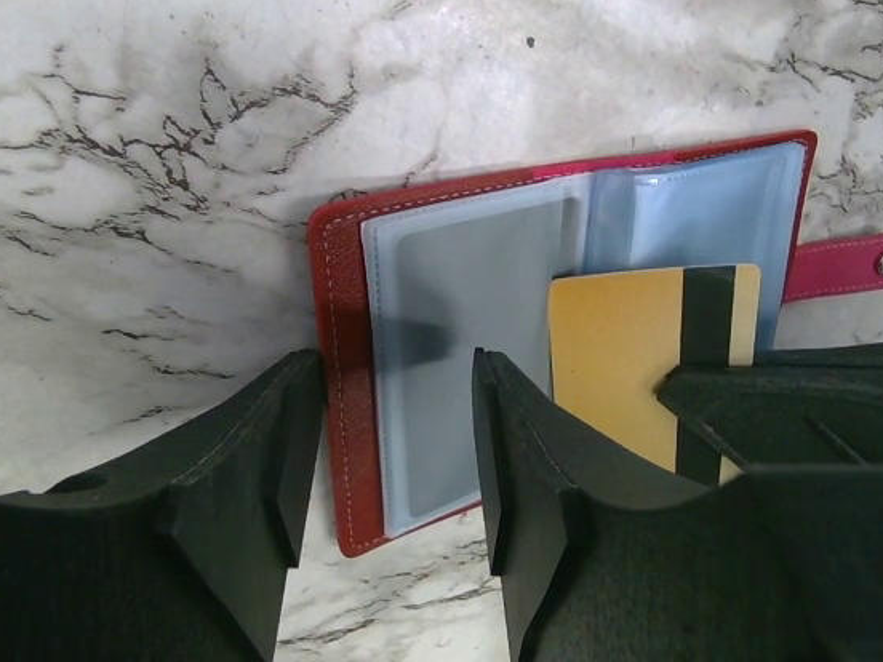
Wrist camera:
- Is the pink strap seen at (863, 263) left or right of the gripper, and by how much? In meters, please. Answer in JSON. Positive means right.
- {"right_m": 0.16}
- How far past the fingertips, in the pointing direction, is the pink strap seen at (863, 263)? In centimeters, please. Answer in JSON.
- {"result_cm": 7}
